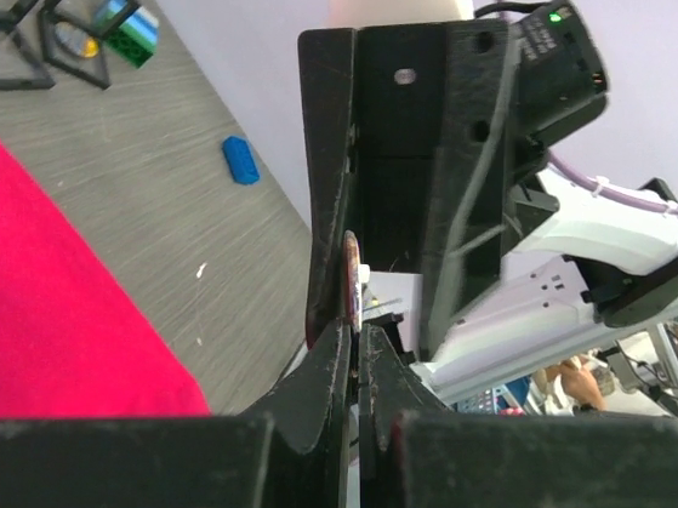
What's the distance from my viewpoint to point <176, 84> in inches?
=> 29 inches
In this image, which is closer: point <348, 200> or point <9, 353>?
=> Point <348, 200>
Give an estimate of the distance between point <550, 304> and point <323, 158>. Measure in inches.
=> 16 inches
What's farther from the viewpoint: point <180, 171> or point <550, 304>?
=> Point <180, 171>
Is point <323, 158> less than 11 inches out from the lens?
=> Yes
Not the pixel distance, the real one: how far is point <348, 200> from point <176, 84> in inches?
=> 24 inches
